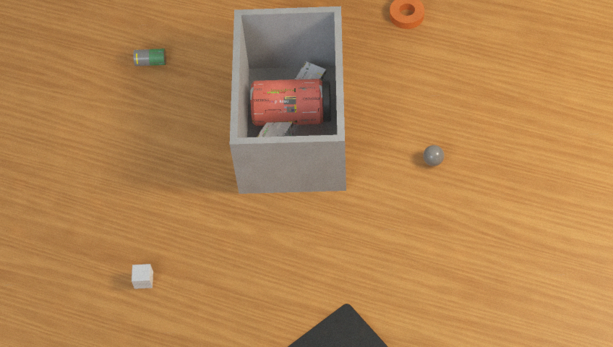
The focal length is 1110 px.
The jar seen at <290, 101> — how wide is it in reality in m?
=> about 0.08 m
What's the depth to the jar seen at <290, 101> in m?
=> about 2.08 m
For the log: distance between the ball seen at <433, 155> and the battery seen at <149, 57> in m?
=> about 0.60 m
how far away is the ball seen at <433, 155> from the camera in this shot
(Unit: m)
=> about 2.06 m
